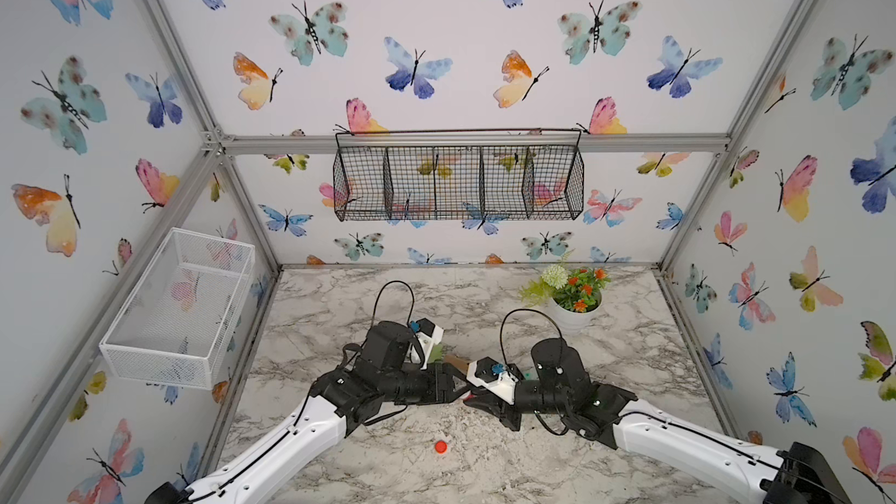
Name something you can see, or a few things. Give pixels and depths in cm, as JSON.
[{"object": "potted flower plant", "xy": [571, 295], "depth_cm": 99.5}]
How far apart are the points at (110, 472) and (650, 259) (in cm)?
138.2
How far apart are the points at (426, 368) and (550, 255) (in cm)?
70.0
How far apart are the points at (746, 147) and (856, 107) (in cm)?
25.5
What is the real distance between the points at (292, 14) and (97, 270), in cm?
57.9
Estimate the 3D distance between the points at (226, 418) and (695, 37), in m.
1.300
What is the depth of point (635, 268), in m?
1.236
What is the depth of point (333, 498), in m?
0.827
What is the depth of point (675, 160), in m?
1.012
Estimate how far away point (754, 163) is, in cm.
91.3
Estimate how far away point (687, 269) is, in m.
1.175
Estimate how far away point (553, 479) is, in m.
0.851
